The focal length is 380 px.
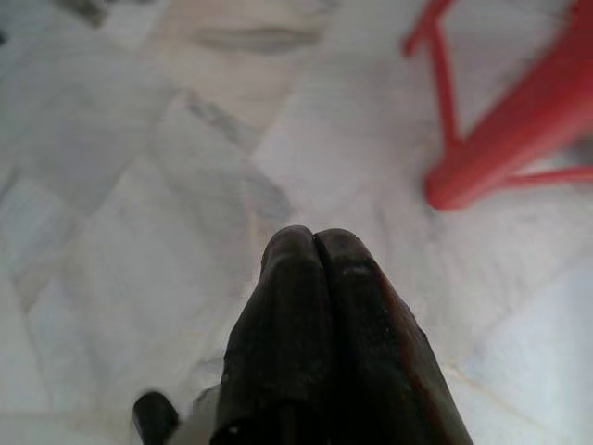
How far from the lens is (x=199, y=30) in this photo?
807 millimetres

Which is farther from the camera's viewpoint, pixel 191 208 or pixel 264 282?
pixel 191 208

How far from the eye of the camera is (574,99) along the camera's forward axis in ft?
1.002

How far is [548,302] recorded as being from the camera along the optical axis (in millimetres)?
608

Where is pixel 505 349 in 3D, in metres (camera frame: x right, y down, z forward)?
(0.350, 0.216, 0.603)

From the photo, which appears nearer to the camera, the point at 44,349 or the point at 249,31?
the point at 44,349

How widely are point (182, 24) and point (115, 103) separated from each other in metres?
0.226

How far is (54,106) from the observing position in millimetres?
831

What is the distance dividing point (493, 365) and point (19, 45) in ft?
3.817

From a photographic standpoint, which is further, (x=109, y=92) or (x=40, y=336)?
(x=109, y=92)

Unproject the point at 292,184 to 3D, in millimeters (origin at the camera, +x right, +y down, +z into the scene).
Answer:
(-1, -59, 677)

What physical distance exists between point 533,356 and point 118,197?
0.810m

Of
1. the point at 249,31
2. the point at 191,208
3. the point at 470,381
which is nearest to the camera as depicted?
the point at 470,381

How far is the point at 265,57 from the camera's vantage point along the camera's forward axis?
78.6 cm

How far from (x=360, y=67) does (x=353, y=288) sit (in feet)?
2.608

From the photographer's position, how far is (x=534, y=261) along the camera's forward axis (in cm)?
61.8

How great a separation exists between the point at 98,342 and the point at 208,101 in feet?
1.662

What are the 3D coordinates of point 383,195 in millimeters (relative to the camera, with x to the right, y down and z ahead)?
(161, -39, 661)

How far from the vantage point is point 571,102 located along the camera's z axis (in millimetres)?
311

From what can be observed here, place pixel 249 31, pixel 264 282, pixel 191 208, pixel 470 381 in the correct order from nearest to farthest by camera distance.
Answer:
pixel 264 282 < pixel 470 381 < pixel 191 208 < pixel 249 31

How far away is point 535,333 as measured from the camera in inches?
23.74

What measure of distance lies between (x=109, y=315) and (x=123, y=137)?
37.2 centimetres

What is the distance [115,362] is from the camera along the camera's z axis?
0.659m
